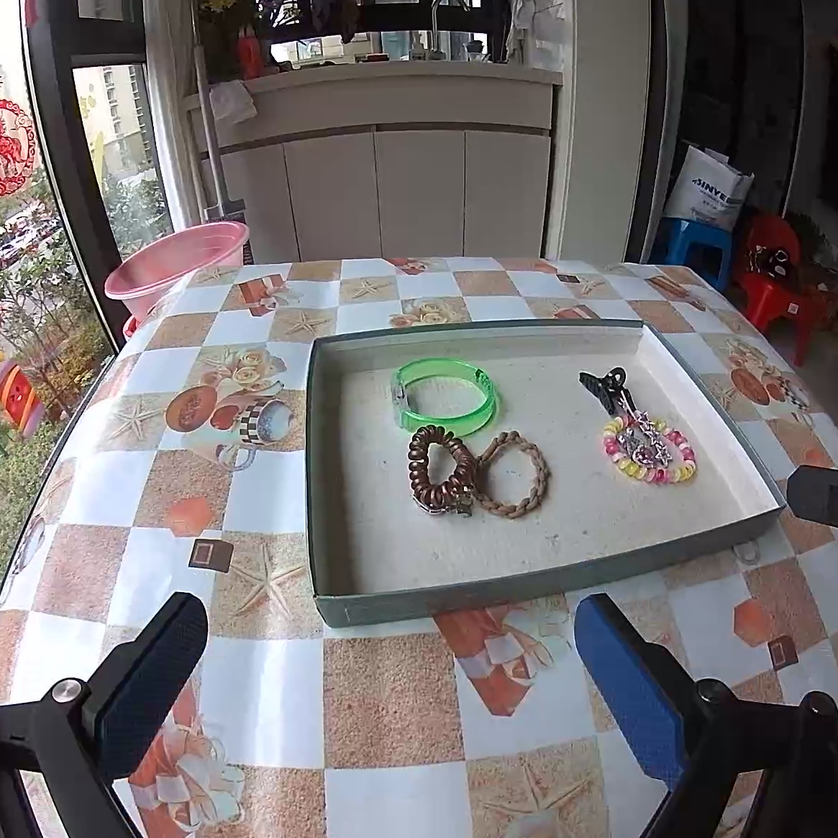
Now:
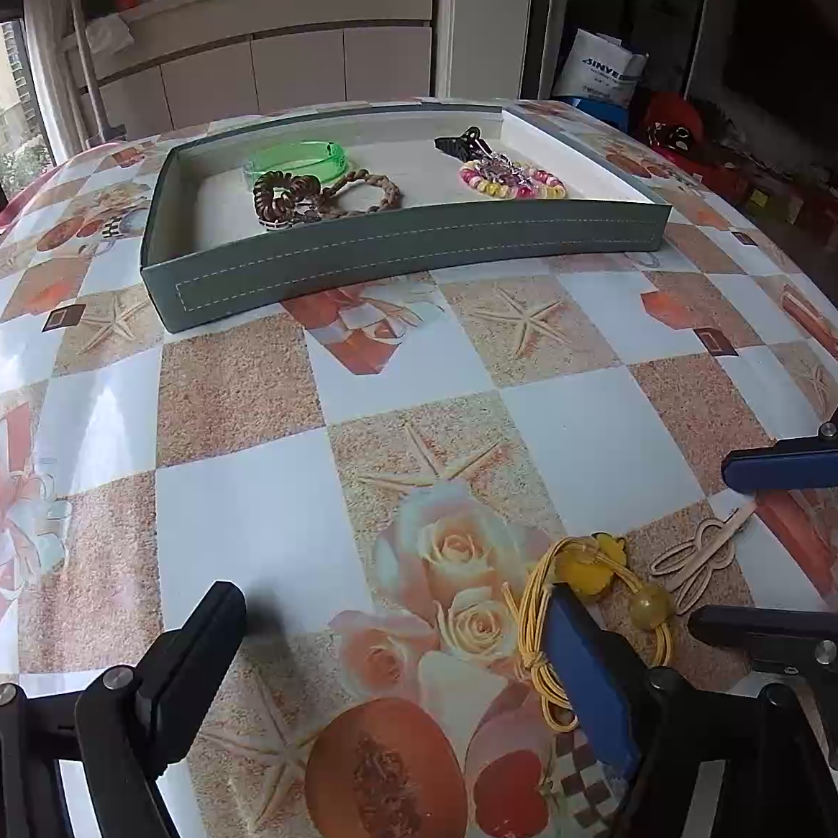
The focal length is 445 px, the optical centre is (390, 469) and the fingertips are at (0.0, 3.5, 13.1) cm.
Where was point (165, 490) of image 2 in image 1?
[332, 786]
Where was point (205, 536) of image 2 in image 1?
[365, 830]
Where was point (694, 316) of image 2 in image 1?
[773, 625]
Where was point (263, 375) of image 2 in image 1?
[417, 700]
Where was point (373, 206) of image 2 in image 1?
[524, 499]
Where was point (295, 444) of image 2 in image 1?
[440, 770]
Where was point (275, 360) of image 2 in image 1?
[428, 687]
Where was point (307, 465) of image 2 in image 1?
[448, 787]
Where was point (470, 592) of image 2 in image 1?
out of view
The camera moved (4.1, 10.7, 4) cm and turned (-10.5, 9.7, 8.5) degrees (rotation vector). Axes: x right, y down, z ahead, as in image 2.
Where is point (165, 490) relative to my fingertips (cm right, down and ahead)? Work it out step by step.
Same point in image 1: (332, 786)
Lens distortion: too large to triangulate
Estimated depth: about 13.7 cm
Right of the camera: about -7.6 cm
Down from the camera: about 0.7 cm
Offset = (right, down, depth) - fingertips = (-7.6, 0.7, 13.7) - (0.0, 3.5, 13.1) = (-7.6, -2.8, 0.6) cm
Between the fingers? no
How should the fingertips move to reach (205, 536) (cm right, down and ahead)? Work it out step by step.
Same point in image 1: (365, 830)
Lens distortion: too large to triangulate
Estimated depth: about 12.9 cm
Right of the camera: about -5.8 cm
Down from the camera: about 2.1 cm
Offset = (right, down, depth) - fingertips = (-5.8, 2.1, 12.9) - (0.0, 3.5, 13.1) = (-5.8, -1.4, -0.2) cm
Between the fingers? no
